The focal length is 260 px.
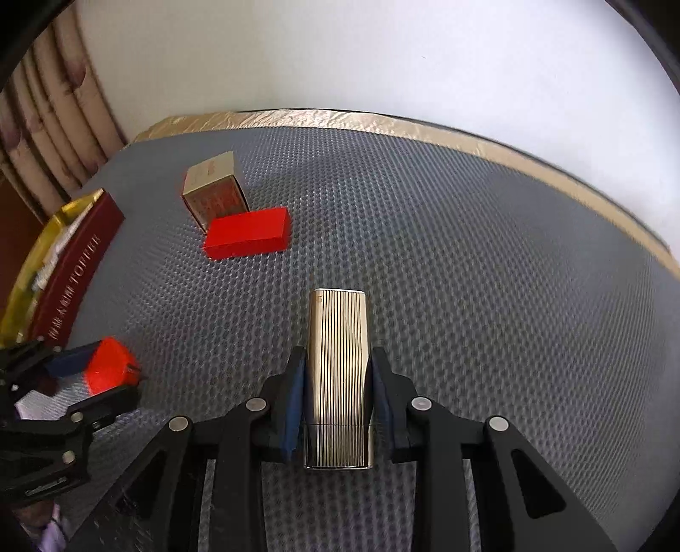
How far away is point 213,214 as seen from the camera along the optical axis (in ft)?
0.597

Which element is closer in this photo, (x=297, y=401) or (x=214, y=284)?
(x=297, y=401)

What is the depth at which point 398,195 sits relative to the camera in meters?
0.215

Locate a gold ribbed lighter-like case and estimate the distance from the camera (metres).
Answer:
(338, 374), 0.103 metres

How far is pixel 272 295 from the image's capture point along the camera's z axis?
0.572ft

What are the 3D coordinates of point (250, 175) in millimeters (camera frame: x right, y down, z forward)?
(-95, -126, 248)

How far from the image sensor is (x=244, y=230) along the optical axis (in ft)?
0.591

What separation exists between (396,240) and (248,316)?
12.0 centimetres

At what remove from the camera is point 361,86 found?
29.9 cm

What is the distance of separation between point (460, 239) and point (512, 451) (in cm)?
16.9

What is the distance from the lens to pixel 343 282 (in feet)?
0.576

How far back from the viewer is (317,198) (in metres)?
0.220

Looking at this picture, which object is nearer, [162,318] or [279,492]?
[279,492]

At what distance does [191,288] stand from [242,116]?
0.349 metres

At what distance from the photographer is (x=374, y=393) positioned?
9.8 centimetres

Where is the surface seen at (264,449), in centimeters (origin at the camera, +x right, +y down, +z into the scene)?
(-2.1, 4.5, 6.3)

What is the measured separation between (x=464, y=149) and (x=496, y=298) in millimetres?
204

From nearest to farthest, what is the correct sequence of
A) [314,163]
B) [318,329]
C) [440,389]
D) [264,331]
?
1. [318,329]
2. [440,389]
3. [264,331]
4. [314,163]
